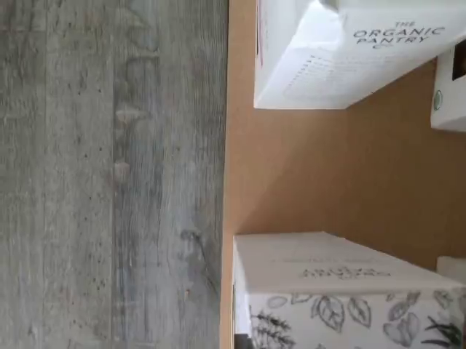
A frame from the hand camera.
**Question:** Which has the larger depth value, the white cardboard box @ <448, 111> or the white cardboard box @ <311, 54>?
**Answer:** The white cardboard box @ <448, 111>

